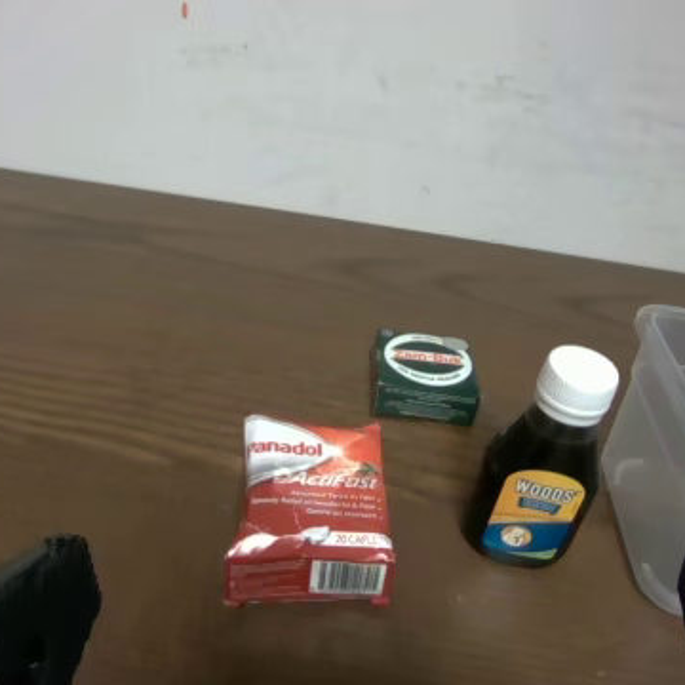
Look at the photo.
1. Question for the scene: gripper goes 10 cm ahead in its facing direction — is the small green box near x=427, y=383 still beyond it? Yes or no?
yes
2. How far apart sideways are the gripper tips and the bottle near x=535, y=488, and in what direction in centimeters? Tell me briefly.
Best guess: 7.0 cm to the right.
3. Lateral shift needed to align the end effector with the white cap near x=579, y=379 in centimeters? Reply in plain English.
8.0 cm to the right to line up with the white cap near x=579, y=379.
4. The small green box near x=427, y=383 - right of the hand or not? Yes or no?
yes
5. How far must the end effector move forward until its tips are level with the bottle near x=535, y=488 in centimeters? Tell me briefly.
About 14.1 cm, forward only.
